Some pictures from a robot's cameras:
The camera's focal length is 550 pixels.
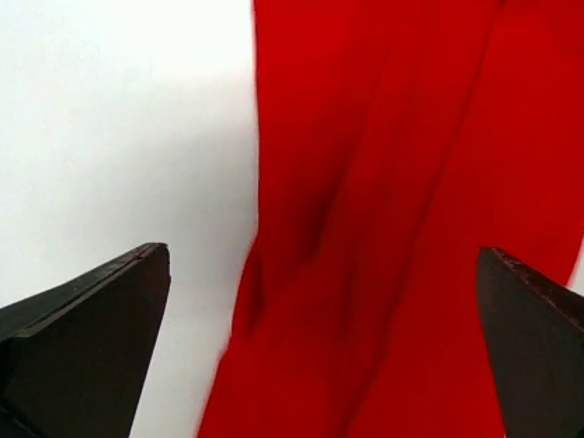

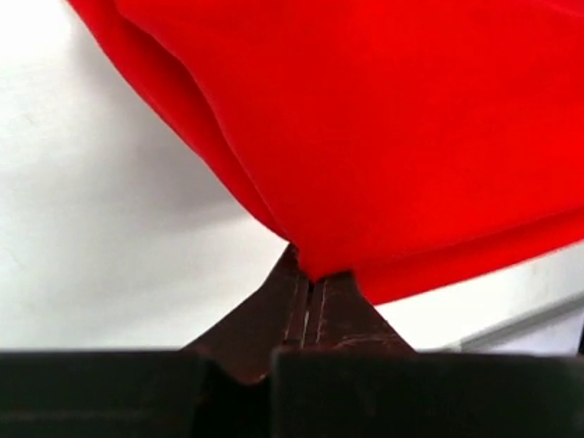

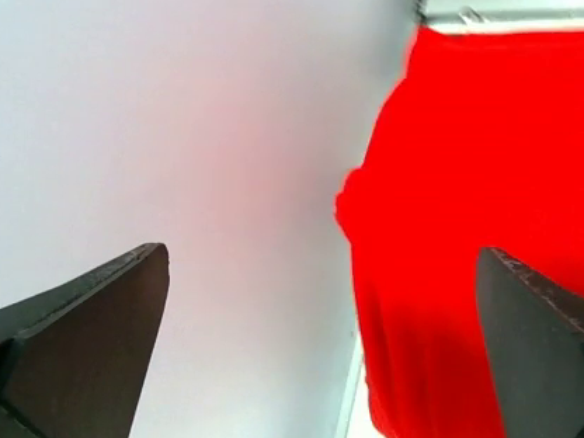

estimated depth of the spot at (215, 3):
26.7cm.
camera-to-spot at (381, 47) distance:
37.0cm.
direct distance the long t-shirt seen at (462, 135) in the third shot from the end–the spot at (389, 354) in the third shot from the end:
13.9cm.
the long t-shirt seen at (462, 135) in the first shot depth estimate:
28.5cm.
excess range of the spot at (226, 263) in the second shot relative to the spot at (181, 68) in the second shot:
9.6cm.
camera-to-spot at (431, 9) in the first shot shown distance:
26.3cm.
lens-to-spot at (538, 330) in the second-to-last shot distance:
43.8cm.
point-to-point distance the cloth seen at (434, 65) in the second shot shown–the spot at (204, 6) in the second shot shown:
9.6cm.
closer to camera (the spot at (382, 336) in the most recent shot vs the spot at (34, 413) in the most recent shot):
The spot at (34, 413) in the most recent shot.
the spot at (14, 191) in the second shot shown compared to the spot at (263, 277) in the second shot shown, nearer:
The spot at (14, 191) in the second shot shown.
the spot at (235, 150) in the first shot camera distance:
29.8cm.
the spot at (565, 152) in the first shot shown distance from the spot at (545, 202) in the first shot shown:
3.0cm.
